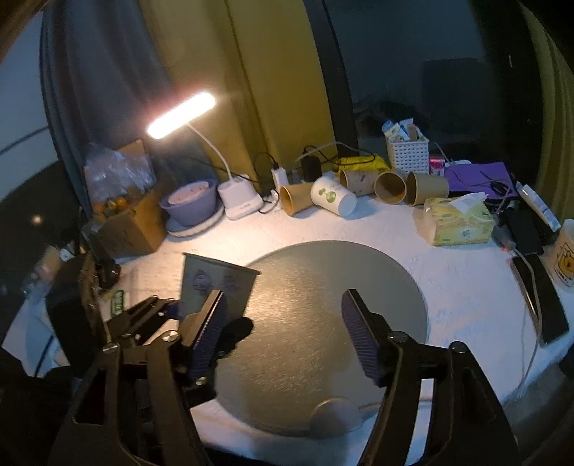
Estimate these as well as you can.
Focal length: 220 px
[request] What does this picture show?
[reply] Black robot grippers reach over a white table with a round grey surface, with a lit lamp, cups, a basket and other items around the back.
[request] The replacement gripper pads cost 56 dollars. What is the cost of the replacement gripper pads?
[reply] 56 dollars
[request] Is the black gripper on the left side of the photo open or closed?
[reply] Open
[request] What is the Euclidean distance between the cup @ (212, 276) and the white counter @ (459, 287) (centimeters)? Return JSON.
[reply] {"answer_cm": 31}
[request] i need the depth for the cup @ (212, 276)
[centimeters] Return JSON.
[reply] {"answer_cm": 16}
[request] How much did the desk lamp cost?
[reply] Can't tell from the photo
